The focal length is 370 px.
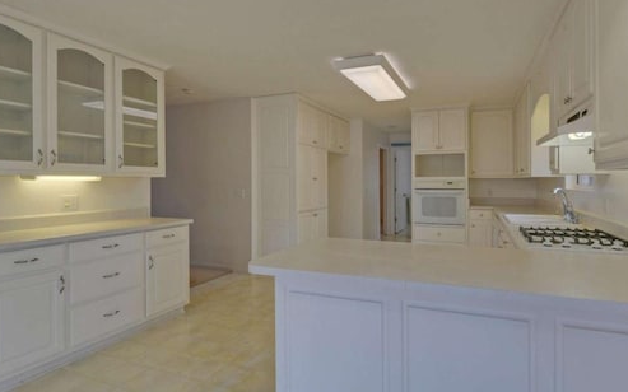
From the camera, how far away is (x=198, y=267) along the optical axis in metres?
5.19

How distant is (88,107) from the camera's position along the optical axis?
3.00 m

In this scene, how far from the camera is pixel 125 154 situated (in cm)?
327

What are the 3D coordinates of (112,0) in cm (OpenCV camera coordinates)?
(-124, -121, 240)

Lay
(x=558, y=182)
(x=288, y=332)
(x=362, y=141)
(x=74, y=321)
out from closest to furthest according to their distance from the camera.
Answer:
(x=288, y=332), (x=74, y=321), (x=558, y=182), (x=362, y=141)

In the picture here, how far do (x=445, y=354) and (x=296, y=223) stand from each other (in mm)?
3444

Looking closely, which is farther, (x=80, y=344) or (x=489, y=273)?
(x=80, y=344)

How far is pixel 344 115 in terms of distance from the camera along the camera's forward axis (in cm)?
618

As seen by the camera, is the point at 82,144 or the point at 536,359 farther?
the point at 82,144

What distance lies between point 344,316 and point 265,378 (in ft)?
3.40

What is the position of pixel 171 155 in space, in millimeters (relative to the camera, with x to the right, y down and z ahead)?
(-2033, -566, 5429)

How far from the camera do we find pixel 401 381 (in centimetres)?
147

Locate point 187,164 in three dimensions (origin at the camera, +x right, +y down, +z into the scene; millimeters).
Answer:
(-1765, -431, 5318)

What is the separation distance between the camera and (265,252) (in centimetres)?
493

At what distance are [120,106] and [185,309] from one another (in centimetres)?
193

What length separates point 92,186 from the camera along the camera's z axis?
3.29m

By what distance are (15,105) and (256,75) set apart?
6.79 feet

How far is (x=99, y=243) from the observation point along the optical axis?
8.89ft

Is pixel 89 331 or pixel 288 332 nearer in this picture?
pixel 288 332

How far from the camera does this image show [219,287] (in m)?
4.35

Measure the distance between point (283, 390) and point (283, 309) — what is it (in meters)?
0.39

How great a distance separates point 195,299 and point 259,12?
111 inches

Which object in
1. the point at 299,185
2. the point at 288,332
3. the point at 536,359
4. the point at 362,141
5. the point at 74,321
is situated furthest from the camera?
the point at 362,141
